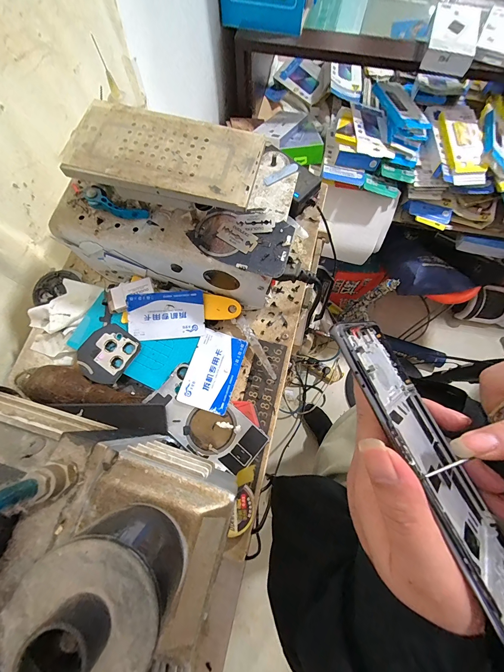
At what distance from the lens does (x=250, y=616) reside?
3.556ft

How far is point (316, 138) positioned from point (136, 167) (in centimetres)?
83.4

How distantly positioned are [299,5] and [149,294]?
0.87 meters

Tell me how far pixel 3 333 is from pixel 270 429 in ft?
1.21

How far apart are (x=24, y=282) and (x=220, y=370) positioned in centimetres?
30.0

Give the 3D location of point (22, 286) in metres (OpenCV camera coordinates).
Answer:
(-0.309, -0.066, 0.379)

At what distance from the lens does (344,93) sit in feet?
3.10

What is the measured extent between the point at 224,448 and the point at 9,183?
399 millimetres

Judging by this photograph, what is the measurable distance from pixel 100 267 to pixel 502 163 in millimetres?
1072

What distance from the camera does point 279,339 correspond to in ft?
1.10

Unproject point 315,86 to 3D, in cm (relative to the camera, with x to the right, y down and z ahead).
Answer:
(22.6, -89.1, 100.5)

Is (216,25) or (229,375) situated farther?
(216,25)

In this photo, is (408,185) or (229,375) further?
(408,185)

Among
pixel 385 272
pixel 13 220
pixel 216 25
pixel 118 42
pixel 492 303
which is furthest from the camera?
pixel 492 303

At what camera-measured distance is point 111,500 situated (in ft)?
0.52

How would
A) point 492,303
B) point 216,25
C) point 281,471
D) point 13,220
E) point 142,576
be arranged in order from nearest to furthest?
point 142,576 < point 13,220 < point 216,25 < point 281,471 < point 492,303

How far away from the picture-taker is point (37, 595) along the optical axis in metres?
0.10

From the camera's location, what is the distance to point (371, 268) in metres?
1.13

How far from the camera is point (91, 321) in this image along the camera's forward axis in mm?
325

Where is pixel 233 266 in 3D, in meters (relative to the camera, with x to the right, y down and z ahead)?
(-0.018, -0.068, 0.274)

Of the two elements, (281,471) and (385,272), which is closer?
(385,272)

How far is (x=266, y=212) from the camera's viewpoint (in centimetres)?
29.2

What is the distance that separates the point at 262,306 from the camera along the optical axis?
34.7 centimetres
